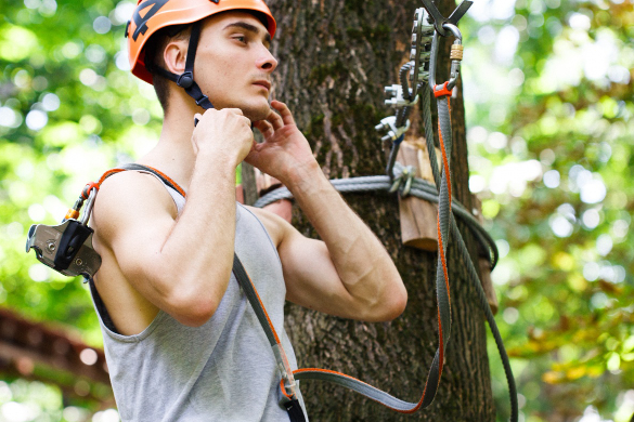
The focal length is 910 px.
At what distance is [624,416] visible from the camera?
32.5ft

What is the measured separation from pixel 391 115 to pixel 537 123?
762 centimetres

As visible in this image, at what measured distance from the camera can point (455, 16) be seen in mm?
2280

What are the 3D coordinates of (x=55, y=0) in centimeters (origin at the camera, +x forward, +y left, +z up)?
(1149, 340, 274)

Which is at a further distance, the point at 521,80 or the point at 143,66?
the point at 521,80

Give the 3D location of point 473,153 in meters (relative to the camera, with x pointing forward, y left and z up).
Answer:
(13.70, -2.31, 0.87)

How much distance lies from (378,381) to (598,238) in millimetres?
9405

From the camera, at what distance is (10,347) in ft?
25.6

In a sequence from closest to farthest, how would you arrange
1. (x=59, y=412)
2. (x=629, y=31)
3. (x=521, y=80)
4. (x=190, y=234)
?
(x=190, y=234) → (x=629, y=31) → (x=521, y=80) → (x=59, y=412)

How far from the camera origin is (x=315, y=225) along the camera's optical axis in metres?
2.37

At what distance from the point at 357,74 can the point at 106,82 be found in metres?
10.0

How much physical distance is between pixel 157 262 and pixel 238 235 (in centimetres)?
46

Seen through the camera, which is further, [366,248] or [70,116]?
[70,116]

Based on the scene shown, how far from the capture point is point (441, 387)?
110 inches

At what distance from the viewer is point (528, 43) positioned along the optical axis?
36.2 feet

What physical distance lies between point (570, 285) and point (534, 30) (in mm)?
3219

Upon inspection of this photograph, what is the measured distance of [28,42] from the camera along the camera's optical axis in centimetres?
1371

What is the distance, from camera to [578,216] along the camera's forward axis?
372 inches

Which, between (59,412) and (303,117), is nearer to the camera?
(303,117)

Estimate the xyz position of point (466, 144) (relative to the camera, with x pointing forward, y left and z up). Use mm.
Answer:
(3324, -538, 242)

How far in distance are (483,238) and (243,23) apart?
3.89ft

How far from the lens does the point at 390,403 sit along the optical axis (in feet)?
7.83

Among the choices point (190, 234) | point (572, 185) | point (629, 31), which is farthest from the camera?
point (572, 185)
